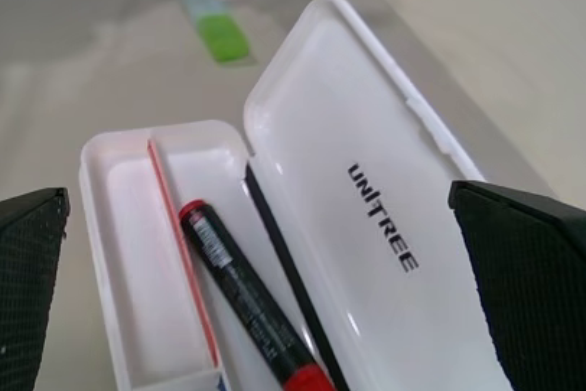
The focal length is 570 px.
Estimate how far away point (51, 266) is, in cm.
9.3
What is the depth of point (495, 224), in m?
0.088
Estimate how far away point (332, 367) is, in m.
0.228
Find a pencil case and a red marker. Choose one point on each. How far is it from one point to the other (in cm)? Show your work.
Pencil case: pixel (371, 235), depth ≈ 22.6 cm
Red marker: pixel (263, 321), depth ≈ 23.2 cm
Difference across the image ≈ 5.5 cm
Depth difference = 23.2 − 22.6 = 0.6 cm
Distance = √(difference across the image² + depth difference²) = √(5.5² + 0.6²) = 5.5 cm
